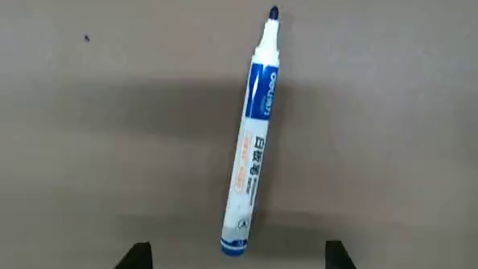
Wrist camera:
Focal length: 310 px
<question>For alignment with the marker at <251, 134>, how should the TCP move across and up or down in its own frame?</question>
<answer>0.5 centimetres to the right; 5.4 centimetres up</answer>
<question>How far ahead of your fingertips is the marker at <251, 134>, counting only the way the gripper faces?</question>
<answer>1.6 centimetres</answer>
